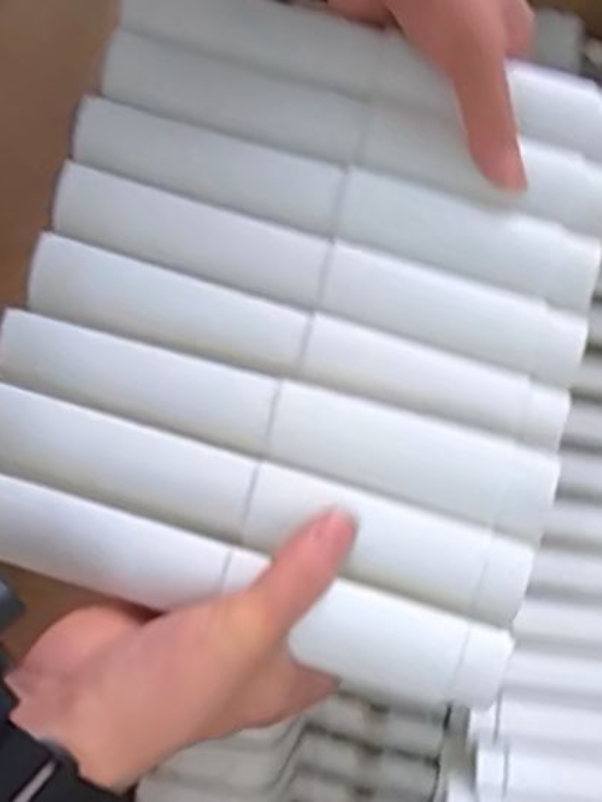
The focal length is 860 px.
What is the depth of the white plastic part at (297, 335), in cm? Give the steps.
Edge pixels: (30, 270), (563, 427)
Real size: about 20.5 cm
Size in pixels = sqrt((563 - 30)^2 + (427 - 270)^2) = 556 px
Depth = focal length * real size / size in pixels = 860 * 20.5 / 556 = 31.7 cm
